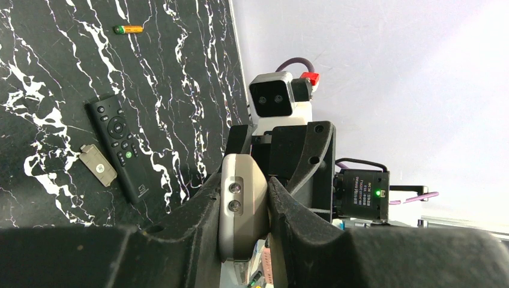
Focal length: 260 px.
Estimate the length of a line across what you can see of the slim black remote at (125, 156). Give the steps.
Real size ≈ 14.7 cm
Edges: (101, 100), (143, 197)
Size in the image = √((143 - 101)² + (197 - 100)²) = 106 px
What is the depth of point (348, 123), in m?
0.734
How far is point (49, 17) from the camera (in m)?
0.270
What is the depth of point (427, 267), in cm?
3.1
